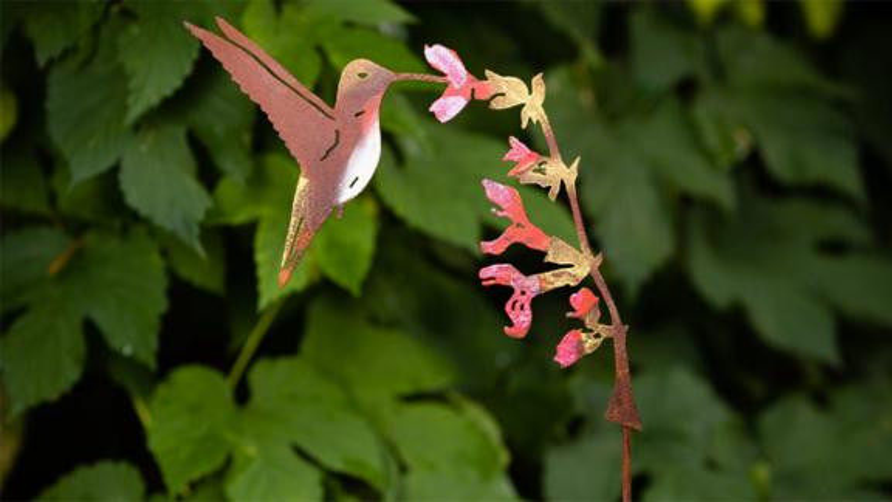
Query: So is the flower cluster at (518, 213) further from the camera than 180 cm, would you say? Yes or no?
Result: No
Query: Between the spot at pixel (112, 134) and the spot at pixel (296, 101), which is further from where the shot was taken?
Result: The spot at pixel (112, 134)
Query: what depth is the spot at pixel (239, 3) at
Answer in centimeters.
Result: Roughly 138.0 cm
Query: What's the distance from my viewpoint to the metal hummingbird sculpture at (312, 129)? Answer in centimeters.
Result: Roughly 91.5 cm
Query: What's the camera's distance to the spot at pixel (281, 109)? Answer in centimeters.
Result: Roughly 90.8 cm
